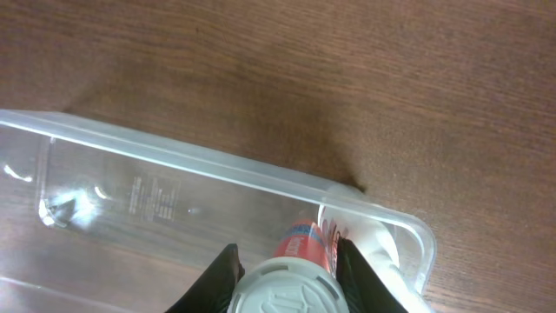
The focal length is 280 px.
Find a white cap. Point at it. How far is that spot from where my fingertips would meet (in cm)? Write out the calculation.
Where the fingertips would meet: at (274, 259), depth ≈ 9.5 cm
White cap: at (288, 286), depth ≈ 7.6 cm
Forward = object depth − fingertip depth = 7.6 − 9.5 = -1.9 cm
Right of the fingertips ≈ 0.4 cm
Down from the fingertips ≈ 0.1 cm
Distance = √(forward² + right² + down²) = √((-1.9)² + 0.4² + 0.1²) = 1.9 cm
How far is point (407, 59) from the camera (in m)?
0.23
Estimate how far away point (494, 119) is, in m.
0.24
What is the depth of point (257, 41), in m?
0.24
